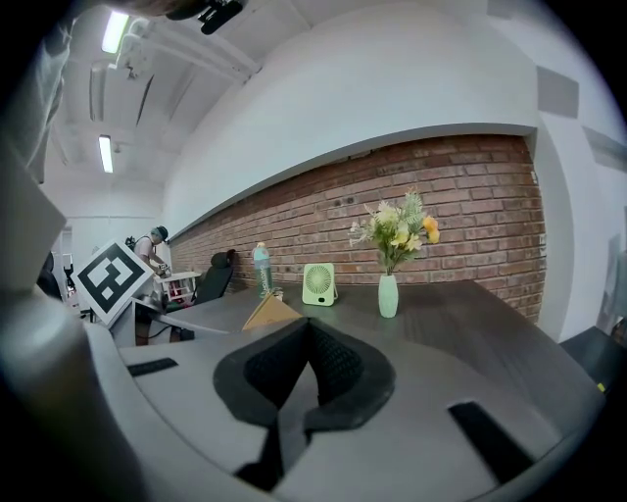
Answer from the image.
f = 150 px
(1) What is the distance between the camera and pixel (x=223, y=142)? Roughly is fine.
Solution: 112 cm
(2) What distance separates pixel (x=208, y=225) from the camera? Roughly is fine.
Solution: 156 cm
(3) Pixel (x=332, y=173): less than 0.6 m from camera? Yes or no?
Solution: no
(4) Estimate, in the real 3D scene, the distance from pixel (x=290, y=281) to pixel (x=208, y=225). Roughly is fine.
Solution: 135 cm
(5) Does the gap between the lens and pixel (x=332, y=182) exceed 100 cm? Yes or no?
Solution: no
